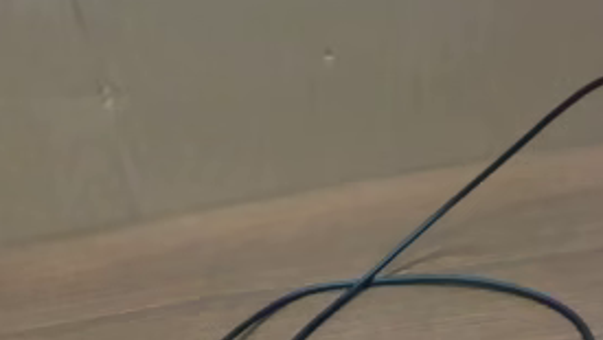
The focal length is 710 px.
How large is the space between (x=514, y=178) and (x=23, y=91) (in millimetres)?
420

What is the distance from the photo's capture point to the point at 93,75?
60.7 cm

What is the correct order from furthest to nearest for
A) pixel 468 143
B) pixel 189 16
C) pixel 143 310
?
1. pixel 468 143
2. pixel 189 16
3. pixel 143 310

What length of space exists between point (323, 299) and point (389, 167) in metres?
0.195

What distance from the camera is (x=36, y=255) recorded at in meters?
0.625

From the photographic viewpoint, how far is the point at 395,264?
0.499m

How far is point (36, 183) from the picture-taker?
2.099ft

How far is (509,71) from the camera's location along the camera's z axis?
61.0 centimetres

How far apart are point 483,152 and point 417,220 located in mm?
119

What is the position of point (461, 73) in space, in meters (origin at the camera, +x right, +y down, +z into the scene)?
(0.130, -0.078, 0.610)

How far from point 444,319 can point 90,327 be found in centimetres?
24.3

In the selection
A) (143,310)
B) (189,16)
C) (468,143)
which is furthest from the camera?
(468,143)

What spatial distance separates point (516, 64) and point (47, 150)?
1.344 feet

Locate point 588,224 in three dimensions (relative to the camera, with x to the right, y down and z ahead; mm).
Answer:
(193, 38, 503)

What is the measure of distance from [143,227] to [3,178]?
140mm

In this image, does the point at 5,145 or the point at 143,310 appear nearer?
the point at 143,310

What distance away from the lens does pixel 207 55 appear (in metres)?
0.602

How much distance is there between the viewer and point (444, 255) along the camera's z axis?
0.500 metres

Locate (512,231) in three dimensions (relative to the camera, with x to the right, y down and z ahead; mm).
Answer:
(145, 44, 512)

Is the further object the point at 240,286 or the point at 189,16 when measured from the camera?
the point at 189,16

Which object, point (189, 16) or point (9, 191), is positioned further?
point (9, 191)

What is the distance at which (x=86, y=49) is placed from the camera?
59.8cm

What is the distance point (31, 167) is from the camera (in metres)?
0.635
